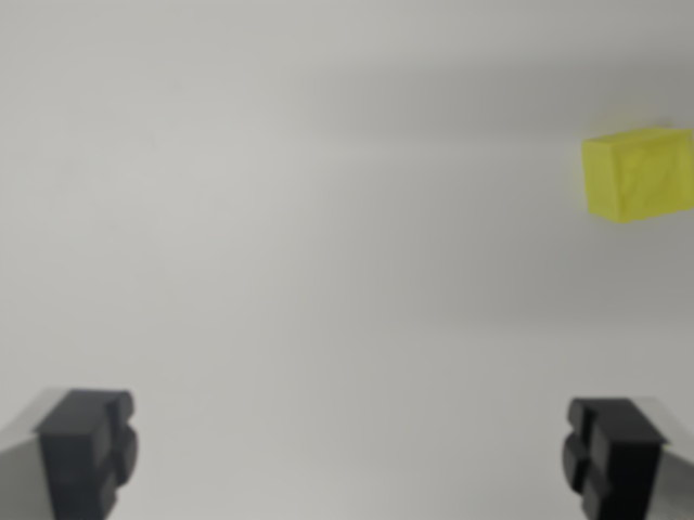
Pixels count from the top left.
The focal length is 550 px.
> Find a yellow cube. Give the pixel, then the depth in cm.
[639, 173], 37cm
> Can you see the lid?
no
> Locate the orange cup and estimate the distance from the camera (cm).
I don't see an orange cup.
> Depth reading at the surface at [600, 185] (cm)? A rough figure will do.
~39cm
